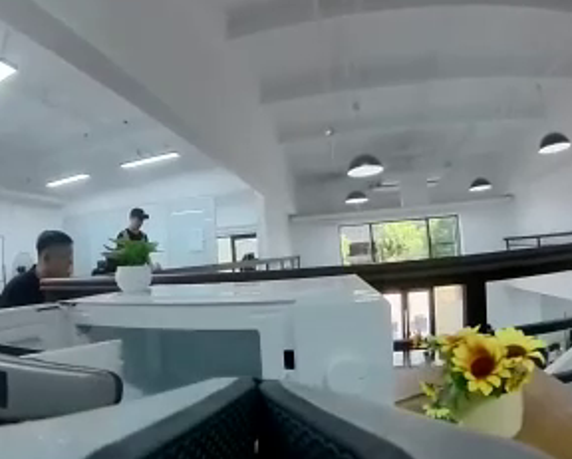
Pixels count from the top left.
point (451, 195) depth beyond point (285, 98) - 1.68m
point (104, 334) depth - 0.44m
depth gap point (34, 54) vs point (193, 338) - 1.92m
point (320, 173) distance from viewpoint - 6.60m
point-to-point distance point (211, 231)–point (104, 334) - 5.08m
